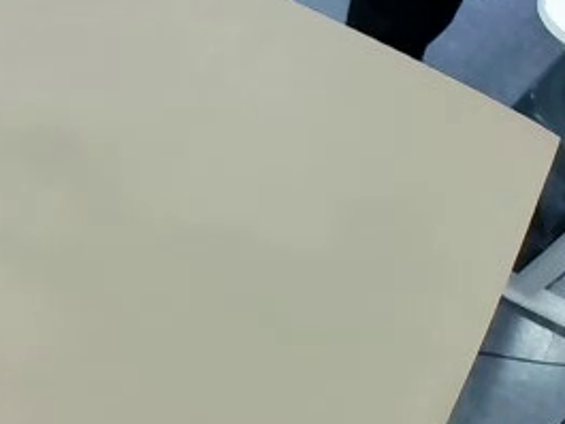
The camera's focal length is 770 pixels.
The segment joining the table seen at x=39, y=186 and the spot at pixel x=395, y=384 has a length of 35.8 centimeters.
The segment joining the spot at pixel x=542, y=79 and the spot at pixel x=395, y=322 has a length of 86.3 centimeters.
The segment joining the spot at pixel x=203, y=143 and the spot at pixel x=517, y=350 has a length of 111.7 centimeters.
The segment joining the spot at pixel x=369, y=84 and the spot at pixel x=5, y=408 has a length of 45.4 centimeters.
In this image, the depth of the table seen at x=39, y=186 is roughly 67.4 centimeters.
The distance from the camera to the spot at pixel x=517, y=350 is 159.4 centimeters.
